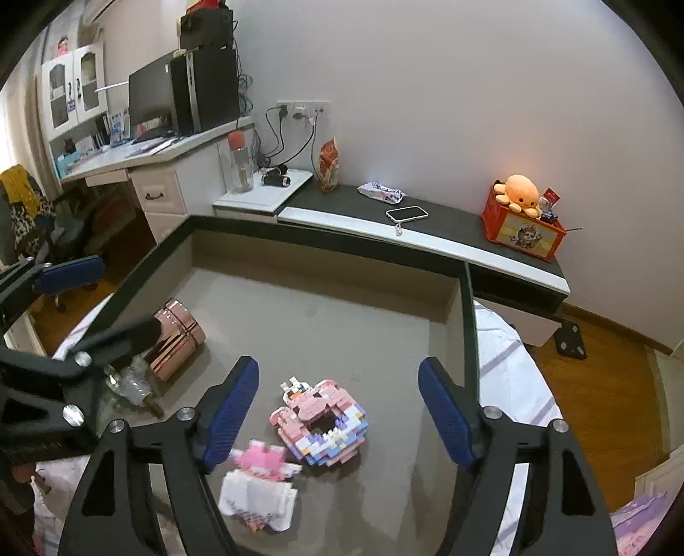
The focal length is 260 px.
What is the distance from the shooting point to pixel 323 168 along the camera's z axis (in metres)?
1.013

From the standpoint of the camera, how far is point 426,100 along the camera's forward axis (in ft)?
2.538

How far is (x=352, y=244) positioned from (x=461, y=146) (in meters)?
0.973

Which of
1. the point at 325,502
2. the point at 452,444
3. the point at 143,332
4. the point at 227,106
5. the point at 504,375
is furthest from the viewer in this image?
the point at 227,106

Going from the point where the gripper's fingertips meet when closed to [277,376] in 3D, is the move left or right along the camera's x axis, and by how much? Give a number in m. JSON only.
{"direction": "left", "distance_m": 0.045}

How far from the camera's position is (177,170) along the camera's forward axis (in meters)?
0.720

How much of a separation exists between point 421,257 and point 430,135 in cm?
94.7

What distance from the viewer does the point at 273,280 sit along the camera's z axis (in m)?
0.253

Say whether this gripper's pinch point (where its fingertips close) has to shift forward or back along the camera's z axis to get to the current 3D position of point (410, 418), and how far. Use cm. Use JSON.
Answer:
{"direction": "forward", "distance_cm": 3.8}

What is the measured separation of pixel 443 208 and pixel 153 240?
185.3 cm

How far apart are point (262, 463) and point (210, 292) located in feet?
0.577

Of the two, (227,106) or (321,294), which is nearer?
(321,294)

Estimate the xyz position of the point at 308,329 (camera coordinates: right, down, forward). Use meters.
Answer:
(-0.024, 0.030, 0.219)

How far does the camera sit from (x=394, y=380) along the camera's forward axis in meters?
0.189

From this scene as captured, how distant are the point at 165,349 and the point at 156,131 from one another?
147.2 cm

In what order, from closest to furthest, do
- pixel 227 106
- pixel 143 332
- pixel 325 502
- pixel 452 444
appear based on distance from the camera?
pixel 452 444, pixel 143 332, pixel 325 502, pixel 227 106

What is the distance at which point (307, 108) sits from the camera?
3.047ft

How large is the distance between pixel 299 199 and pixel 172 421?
1054mm

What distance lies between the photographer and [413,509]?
0.121 meters

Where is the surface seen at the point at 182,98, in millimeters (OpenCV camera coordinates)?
(-592, -751, 673)

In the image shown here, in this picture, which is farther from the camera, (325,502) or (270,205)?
(270,205)

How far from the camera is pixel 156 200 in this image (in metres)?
0.813

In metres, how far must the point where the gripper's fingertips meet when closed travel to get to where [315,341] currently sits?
0.084

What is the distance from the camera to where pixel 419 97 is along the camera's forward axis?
0.777 metres

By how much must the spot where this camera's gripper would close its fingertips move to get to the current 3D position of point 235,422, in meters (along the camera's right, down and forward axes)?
(-0.038, 0.010, -0.046)

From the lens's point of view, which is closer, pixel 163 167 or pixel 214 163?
pixel 163 167

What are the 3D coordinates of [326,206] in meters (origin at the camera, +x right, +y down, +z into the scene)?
(-0.038, -0.338, 0.989)
